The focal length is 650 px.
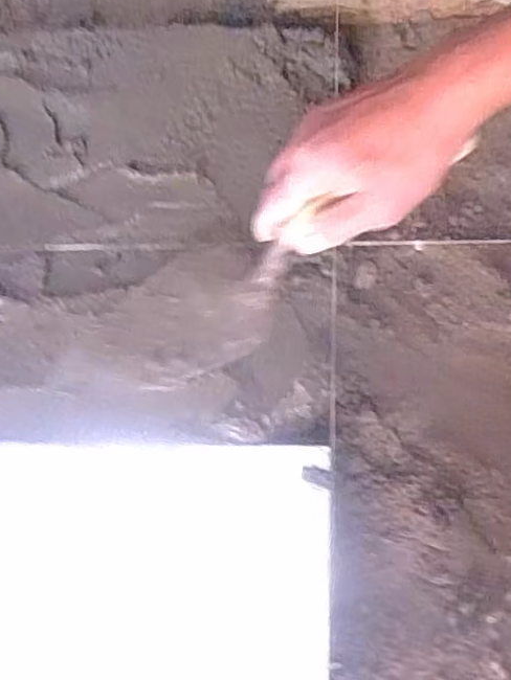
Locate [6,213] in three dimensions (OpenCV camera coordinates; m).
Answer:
(-0.213, -0.108, 0.585)

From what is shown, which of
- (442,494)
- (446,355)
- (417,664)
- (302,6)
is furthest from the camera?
(302,6)

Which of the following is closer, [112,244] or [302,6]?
[112,244]

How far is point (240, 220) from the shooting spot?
554 mm

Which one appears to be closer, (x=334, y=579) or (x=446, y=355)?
(x=334, y=579)

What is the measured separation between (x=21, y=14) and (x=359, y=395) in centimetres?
58.6

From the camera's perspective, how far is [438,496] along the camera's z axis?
1.518 ft

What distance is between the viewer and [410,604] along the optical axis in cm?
43.6

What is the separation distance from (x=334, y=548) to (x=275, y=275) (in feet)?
0.651

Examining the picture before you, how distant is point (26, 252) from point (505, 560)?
45.2cm

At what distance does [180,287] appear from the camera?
1.500 feet

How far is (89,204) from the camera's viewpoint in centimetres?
58.6

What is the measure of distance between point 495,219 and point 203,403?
320mm

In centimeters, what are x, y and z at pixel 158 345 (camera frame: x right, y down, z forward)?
(-6.5, 0.4, 44.7)

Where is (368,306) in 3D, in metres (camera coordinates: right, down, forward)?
(0.096, -0.029, 0.541)

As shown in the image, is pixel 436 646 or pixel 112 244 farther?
pixel 112 244

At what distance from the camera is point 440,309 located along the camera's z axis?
20.94 inches

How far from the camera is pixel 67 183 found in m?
0.601

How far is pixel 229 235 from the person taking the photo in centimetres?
55.1

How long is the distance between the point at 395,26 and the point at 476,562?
21.49 inches

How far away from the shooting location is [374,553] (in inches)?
17.81

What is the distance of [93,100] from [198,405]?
33.3 cm

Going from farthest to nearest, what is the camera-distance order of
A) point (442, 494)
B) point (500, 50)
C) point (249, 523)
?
point (249, 523) → point (442, 494) → point (500, 50)
